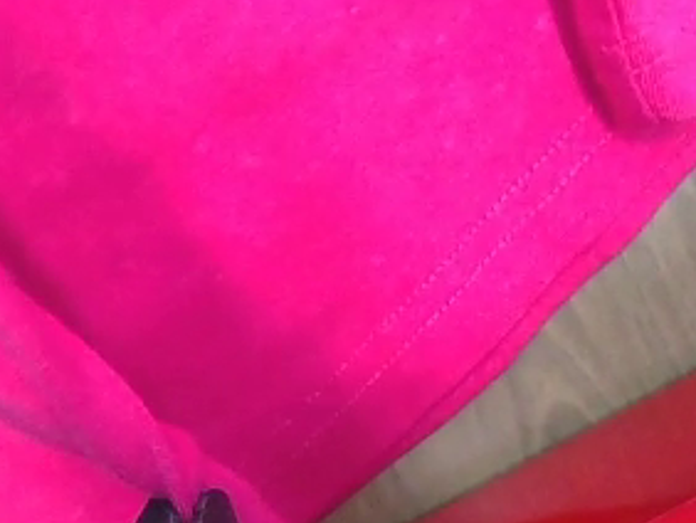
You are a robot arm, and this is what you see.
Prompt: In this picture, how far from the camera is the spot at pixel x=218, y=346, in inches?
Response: around 7.9 inches

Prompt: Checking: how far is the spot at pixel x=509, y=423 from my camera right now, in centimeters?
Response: around 22.2 centimeters

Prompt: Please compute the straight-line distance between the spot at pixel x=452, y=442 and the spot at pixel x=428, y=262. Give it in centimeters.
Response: around 4.3 centimeters

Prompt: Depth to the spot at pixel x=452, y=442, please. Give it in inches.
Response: around 8.7 inches

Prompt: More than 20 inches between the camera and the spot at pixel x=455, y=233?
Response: no

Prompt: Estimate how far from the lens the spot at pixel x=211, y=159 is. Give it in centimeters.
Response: around 19.4 centimeters

